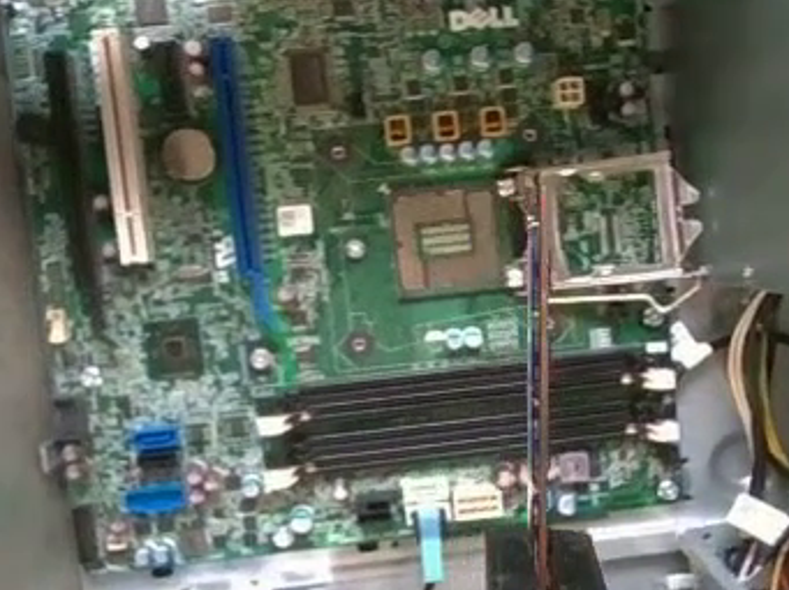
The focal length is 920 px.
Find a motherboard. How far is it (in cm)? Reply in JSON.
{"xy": [274, 149], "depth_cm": 35.3}
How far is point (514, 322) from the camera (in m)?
0.366
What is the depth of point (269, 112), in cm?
35.2
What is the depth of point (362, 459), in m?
0.362
